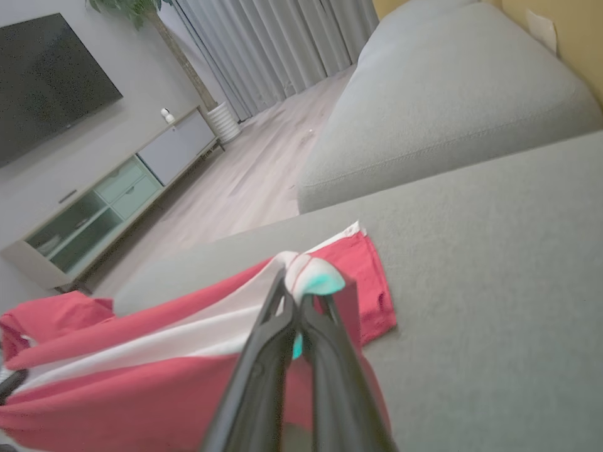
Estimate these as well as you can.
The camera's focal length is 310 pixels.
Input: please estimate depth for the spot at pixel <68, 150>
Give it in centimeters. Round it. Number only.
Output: 234
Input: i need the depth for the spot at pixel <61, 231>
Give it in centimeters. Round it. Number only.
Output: 197
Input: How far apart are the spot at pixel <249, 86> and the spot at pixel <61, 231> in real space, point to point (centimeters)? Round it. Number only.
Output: 286
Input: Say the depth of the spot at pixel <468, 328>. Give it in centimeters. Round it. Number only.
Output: 22
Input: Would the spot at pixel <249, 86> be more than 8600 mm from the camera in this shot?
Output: nope
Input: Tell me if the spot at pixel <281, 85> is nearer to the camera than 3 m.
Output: nope
